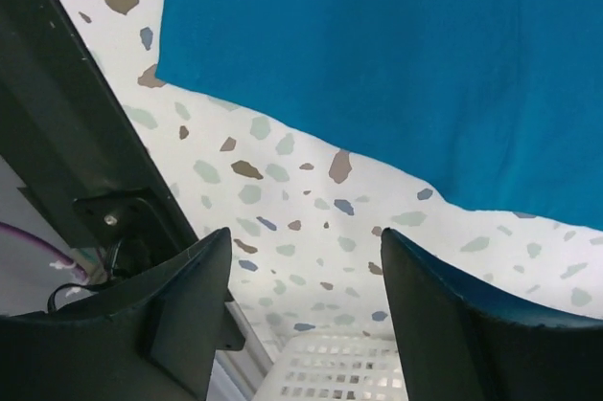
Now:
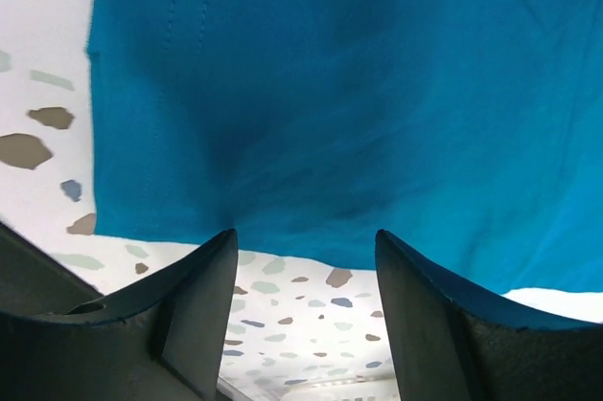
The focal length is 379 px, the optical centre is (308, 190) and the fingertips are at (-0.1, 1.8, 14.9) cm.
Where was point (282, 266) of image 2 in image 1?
[291, 145]
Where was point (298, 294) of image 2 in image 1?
[305, 187]
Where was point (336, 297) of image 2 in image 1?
[339, 197]
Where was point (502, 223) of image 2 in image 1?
[477, 107]
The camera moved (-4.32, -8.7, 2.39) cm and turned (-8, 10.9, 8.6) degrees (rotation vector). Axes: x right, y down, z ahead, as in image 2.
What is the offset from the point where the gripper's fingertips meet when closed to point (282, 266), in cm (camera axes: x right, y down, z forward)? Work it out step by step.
Same point in image 1: (291, 145)
Lens distortion: small
With the camera's turn undone = (291, 145) rotated by (8, -10.9, -8.6) degrees = (205, 97)
Parallax in y = 97 - 266 = -169 px
Pixels from centre = 97 - 190 = -93 px
Depth = (focal length * move down - pixels from centre * move ahead) / parallax = (379 * (-8.7) - (-93) * 2.39) / (-169) = (-3297.3 - (-222.27)) / (-169) = -3075.03 / (-169) = 18.2 cm
Right of the camera = (x - centre x) * depth / focal length = (282 - 308) * 18.2 / 379 = -1.2 cm
Down from the camera = (y - centre y) * depth / focal length = (266 - 190) * 18.2 / 379 = 3.6 cm
From the fingertips = (right, down, depth) - fingertips = (-1.2, 3.6, 18.2) - (-0.1, 1.8, 14.9) = (-1.1, 1.8, 3.3) cm
Between the fingers? no
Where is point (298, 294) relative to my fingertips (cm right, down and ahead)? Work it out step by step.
Same point in image 1: (305, 187)
Lens distortion: small
With the camera's turn undone = (305, 187) rotated by (8, -10.9, -8.6) degrees = (227, 139)
Parallax in y = 139 - 294 = -155 px
Pixels from centre = 139 - 190 = -51 px
Depth = (focal length * move down - pixels from centre * move ahead) / parallax = (379 * (-8.7) - (-51) * 2.39) / (-155) = (-3297.3 - (-121.89)) / (-155) = -3175.41 / (-155) = 20.5 cm
Right of the camera = (x - centre x) * depth / focal length = (298 - 308) * 20.5 / 379 = -0.5 cm
Down from the camera = (y - centre y) * depth / focal length = (294 - 190) * 20.5 / 379 = 5.6 cm
From the fingertips = (right, down, depth) - fingertips = (-0.5, 5.6, 20.5) - (-0.1, 1.8, 14.9) = (-0.4, 3.8, 5.6) cm
Between the fingers? no
